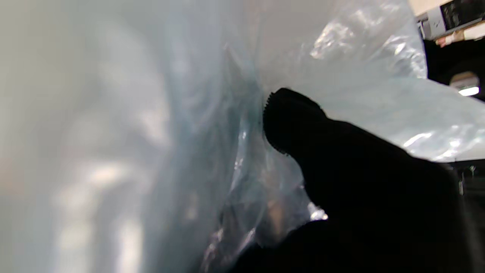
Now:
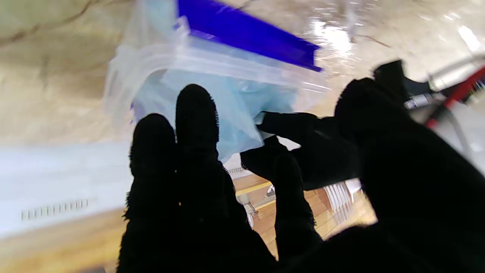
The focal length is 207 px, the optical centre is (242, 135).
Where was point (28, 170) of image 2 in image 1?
out of view
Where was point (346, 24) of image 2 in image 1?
out of view
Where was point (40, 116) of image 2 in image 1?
out of view
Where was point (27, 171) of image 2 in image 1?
out of view
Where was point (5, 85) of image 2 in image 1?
out of view
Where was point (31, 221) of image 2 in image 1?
out of view
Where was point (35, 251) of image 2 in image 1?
out of view
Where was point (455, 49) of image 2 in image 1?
out of view
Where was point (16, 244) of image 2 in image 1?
out of view
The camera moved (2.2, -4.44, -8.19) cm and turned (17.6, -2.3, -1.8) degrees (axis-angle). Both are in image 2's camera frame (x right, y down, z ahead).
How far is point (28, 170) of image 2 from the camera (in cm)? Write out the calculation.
Match in image 1: out of view, so can't triangulate
Depth by eye ≈ 31.2 cm
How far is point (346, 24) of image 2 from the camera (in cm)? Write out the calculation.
Match in image 1: out of view, so can't triangulate
Depth by eye ≈ 22.9 cm
